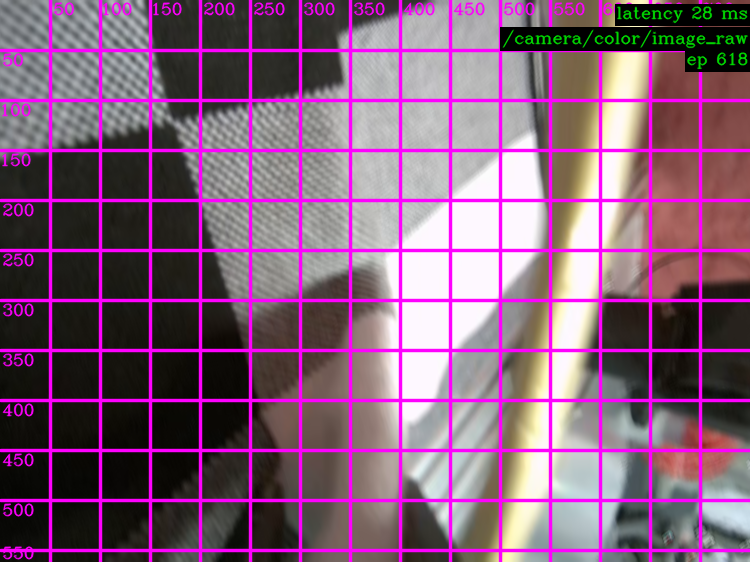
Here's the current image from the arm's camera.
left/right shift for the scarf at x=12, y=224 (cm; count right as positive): -5
